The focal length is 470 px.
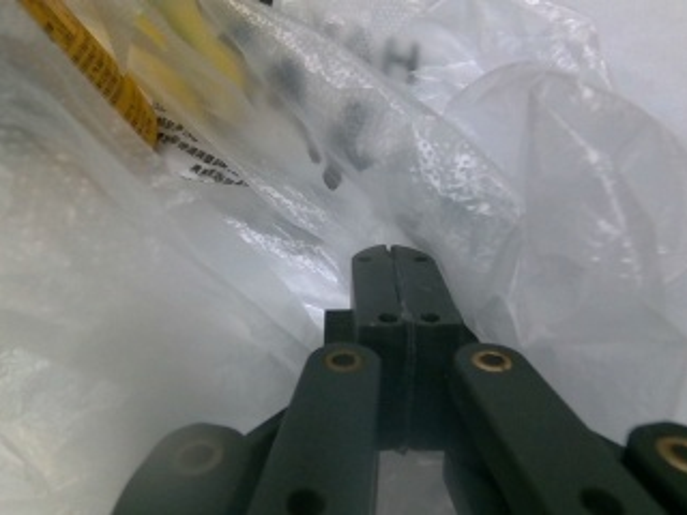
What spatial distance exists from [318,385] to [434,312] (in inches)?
1.08

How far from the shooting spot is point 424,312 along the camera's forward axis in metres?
0.083

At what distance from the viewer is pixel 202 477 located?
53 millimetres

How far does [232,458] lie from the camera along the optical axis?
55mm

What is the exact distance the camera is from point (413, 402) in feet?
0.266

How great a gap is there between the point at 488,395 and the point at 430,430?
2.2cm

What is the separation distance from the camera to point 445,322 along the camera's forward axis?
0.079 metres

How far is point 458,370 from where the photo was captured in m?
0.069

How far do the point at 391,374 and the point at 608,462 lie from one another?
3.6 centimetres

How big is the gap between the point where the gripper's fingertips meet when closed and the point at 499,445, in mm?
59

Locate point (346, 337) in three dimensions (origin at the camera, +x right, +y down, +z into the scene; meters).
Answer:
(0.001, 0.014, 0.084)

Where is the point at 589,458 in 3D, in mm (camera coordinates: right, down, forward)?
(28, 23, 52)

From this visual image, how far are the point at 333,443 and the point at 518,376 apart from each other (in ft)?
0.098

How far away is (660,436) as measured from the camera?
57 mm

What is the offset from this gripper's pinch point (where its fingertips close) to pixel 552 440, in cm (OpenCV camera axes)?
(1.5, 1.6, -5.7)

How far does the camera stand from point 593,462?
51mm

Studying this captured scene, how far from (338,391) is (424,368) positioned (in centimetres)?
2.1

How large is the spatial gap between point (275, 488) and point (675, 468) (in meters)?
0.046

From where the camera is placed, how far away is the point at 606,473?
0.050 metres

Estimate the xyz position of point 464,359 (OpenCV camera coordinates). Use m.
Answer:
(0.018, 0.016, 0.071)
